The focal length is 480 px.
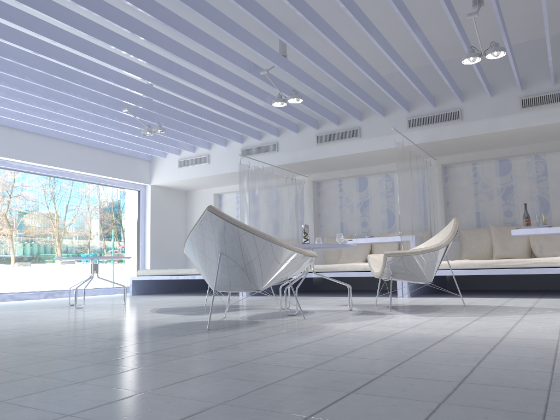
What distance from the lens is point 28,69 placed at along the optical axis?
5.29 metres

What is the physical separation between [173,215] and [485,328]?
766cm

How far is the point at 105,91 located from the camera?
5723 mm

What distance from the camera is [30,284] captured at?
8806 mm

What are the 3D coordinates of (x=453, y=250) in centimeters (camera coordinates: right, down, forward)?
(256, 59, 717)

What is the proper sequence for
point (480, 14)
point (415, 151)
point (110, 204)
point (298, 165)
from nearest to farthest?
point (480, 14)
point (415, 151)
point (298, 165)
point (110, 204)

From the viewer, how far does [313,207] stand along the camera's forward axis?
845 centimetres

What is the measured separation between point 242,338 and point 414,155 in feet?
15.2

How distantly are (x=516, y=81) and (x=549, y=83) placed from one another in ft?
1.69

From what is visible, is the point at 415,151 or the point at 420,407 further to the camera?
the point at 415,151

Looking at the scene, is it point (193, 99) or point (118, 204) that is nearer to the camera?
point (193, 99)

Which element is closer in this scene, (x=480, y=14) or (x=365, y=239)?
(x=480, y=14)

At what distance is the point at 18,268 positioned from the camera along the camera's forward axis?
8.64 m

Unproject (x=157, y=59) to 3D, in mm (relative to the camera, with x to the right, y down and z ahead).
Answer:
(-1266, -1555, 5025)

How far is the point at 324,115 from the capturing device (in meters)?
6.80

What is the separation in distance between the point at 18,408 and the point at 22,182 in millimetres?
8620

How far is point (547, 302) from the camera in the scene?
431 cm

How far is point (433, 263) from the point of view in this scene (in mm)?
3826

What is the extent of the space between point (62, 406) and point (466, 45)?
4.67 m

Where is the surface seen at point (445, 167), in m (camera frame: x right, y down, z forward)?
(2.57, -0.66, 7.54)

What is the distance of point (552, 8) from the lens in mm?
5238

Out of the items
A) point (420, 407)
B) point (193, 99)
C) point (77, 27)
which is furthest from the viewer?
point (193, 99)

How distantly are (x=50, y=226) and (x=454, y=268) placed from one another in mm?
7434
